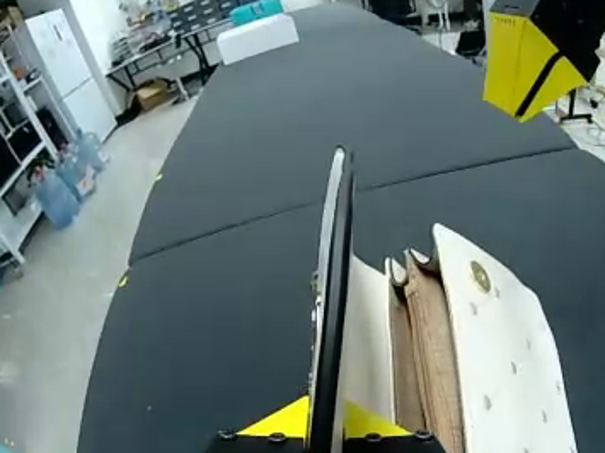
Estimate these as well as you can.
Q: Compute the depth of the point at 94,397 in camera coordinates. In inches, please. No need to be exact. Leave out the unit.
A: 12
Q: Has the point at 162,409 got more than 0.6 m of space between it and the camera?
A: nope
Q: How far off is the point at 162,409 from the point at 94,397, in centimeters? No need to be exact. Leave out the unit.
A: 10
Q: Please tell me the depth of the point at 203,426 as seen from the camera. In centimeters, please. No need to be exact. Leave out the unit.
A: 27
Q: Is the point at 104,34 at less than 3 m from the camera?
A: nope
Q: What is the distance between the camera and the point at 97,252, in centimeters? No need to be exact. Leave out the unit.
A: 221
